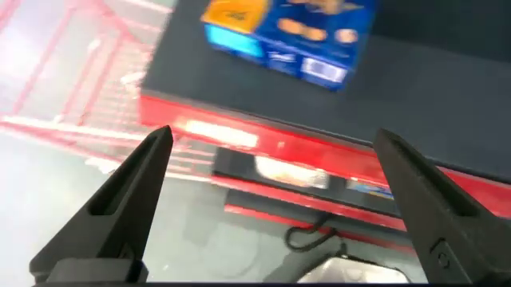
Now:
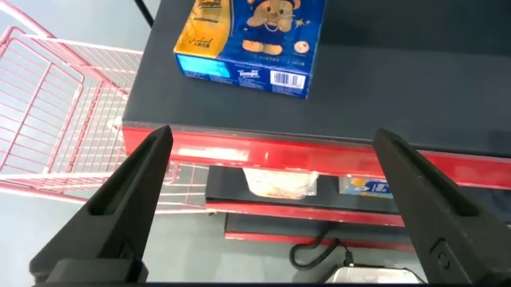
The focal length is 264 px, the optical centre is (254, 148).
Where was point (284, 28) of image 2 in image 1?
[329, 10]
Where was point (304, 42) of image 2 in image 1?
[352, 31]
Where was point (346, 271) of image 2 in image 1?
[338, 262]
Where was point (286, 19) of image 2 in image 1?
[334, 0]
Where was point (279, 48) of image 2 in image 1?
[321, 33]
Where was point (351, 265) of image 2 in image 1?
[343, 257]
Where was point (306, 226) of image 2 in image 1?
[306, 211]
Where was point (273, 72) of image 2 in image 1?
[309, 60]
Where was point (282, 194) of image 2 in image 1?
[289, 180]
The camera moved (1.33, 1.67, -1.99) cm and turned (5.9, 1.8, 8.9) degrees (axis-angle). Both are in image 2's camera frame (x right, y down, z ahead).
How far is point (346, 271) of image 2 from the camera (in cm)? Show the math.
In image 1: (338, 262)
Lens distortion: small
Without the rotation = (338, 262) rotated by (-5.9, -1.8, -8.9) degrees = (352, 280)
Disparity in y = 280 − 271 = 9 px, too small to triangulate
Depth ≈ 91.5 cm
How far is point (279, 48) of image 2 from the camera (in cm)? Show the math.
In image 1: (321, 33)
Lens distortion: small
Without the rotation = (321, 33) rotated by (-5.9, -1.8, -8.9) degrees = (294, 57)
Disparity in x = 294 − 279 = 15 px
Pixels from centre = 294 − 254 = 40 px
Depth = (focal length × move right − pixels from centre × move ahead) / disparity = (264 × 1.33 − 40 × (-1.99)) / 15 = (351.12 − (-79.6)) / 15 = 430.72 / 15 = 28.7 cm
